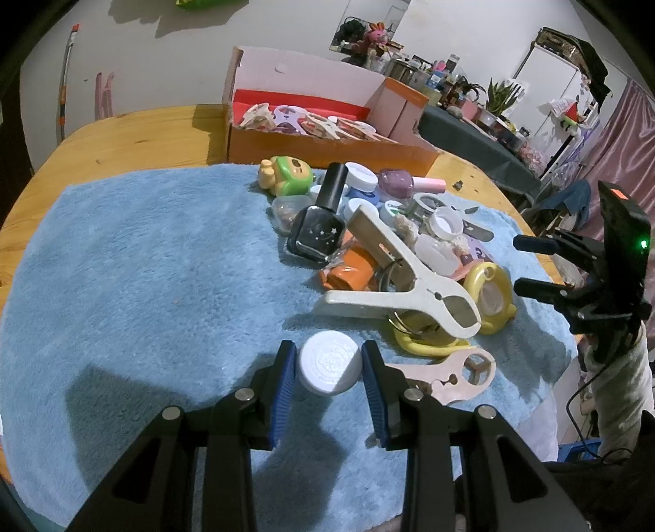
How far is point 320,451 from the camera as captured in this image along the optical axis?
11.4 centimetres

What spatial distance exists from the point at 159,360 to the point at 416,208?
240mm

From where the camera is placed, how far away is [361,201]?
8.82 inches

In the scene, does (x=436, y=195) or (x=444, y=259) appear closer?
(x=444, y=259)

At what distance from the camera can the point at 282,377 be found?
90 mm

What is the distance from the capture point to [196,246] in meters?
0.159

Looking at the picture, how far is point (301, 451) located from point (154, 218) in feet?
0.636

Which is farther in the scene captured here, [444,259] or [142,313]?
[444,259]

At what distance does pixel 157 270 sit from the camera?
0.140 metres

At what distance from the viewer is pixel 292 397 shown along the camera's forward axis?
0.127m

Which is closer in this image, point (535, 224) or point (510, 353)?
point (510, 353)

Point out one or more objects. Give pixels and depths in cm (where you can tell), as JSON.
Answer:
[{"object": "blue fluffy mat", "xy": [143, 254], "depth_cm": 14.2}, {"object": "white cupboard", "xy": [549, 78]}, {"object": "round wooden table", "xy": [134, 131]}, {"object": "dark side table", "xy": [471, 135], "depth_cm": 70.9}, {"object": "pink curtain", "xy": [622, 139]}]

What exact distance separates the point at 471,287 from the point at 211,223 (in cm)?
21.7

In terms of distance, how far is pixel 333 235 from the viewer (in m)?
0.172

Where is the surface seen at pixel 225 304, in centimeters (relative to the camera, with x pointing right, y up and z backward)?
(-6.3, -1.3, -14.4)

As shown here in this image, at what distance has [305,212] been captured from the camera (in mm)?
165

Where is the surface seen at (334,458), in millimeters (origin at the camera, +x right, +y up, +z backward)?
(4, -96, -114)

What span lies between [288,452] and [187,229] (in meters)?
0.164
